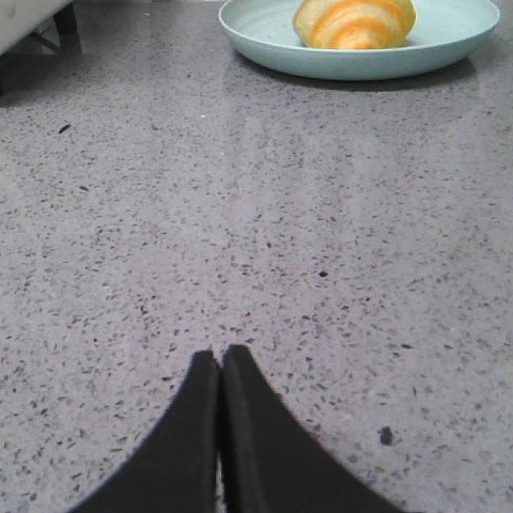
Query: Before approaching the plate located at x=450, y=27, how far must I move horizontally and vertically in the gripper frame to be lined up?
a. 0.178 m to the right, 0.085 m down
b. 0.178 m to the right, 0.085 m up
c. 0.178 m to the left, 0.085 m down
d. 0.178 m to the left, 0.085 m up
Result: b.
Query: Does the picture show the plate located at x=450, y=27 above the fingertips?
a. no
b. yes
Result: b.
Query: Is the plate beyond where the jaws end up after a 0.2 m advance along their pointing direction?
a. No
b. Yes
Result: b.
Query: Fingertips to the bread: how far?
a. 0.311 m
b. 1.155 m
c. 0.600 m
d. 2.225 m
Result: a.
